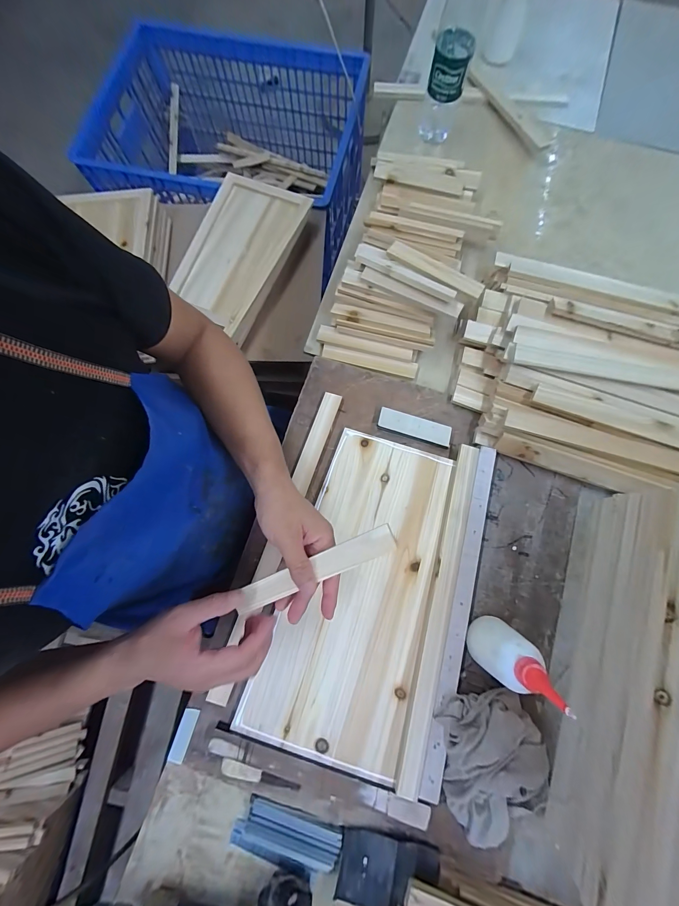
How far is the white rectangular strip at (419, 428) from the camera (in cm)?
48.1
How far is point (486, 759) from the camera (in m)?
0.355
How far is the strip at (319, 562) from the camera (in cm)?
34.0
